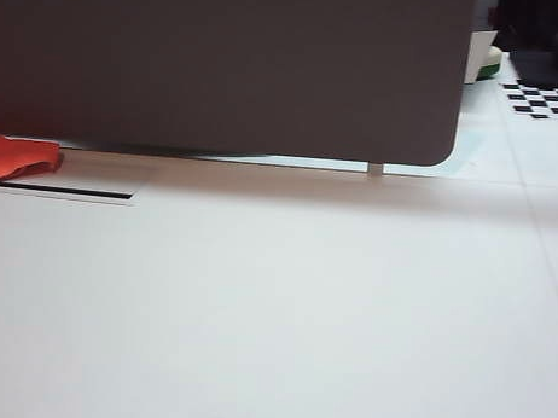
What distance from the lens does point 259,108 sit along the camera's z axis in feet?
2.51

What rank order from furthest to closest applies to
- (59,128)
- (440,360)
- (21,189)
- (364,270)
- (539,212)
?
(59,128) → (21,189) → (539,212) → (364,270) → (440,360)

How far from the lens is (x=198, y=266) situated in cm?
60.4

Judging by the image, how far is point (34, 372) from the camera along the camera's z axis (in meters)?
0.47

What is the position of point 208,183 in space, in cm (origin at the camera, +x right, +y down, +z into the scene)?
(-10.0, -3.7, 78.1)

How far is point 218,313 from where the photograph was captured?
533 mm

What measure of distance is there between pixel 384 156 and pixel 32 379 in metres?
0.51

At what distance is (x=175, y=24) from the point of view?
2.389 ft

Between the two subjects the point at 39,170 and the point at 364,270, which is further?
the point at 39,170

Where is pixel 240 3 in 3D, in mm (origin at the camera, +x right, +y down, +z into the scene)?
(-47, -254, 695)

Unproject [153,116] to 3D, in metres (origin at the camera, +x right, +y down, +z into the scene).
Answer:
(-0.182, -0.134, 0.811)

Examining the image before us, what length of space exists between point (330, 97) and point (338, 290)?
28.9 centimetres

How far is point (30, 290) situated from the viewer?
0.57 m

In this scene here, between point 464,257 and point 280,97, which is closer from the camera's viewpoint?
point 464,257

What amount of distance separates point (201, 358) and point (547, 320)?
32.5 cm

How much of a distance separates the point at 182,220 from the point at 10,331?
241mm

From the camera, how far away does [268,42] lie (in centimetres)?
71.4

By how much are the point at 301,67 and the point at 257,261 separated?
27.2 centimetres

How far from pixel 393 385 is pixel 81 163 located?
597 millimetres

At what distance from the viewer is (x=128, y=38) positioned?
753 mm

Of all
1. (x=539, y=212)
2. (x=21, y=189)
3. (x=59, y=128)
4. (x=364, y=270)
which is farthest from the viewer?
(x=59, y=128)

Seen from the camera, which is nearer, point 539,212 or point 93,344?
point 93,344

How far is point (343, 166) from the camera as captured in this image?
0.82 m
